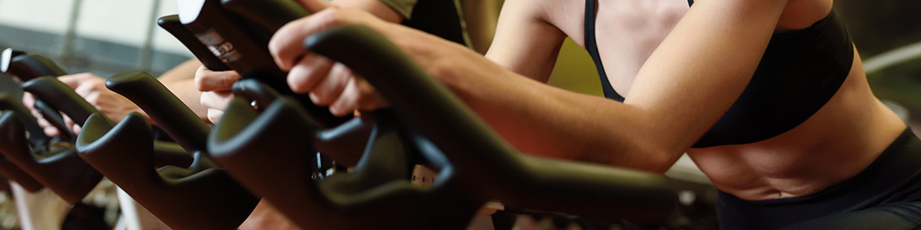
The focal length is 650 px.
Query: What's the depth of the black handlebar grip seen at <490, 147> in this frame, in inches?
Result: 25.7 inches
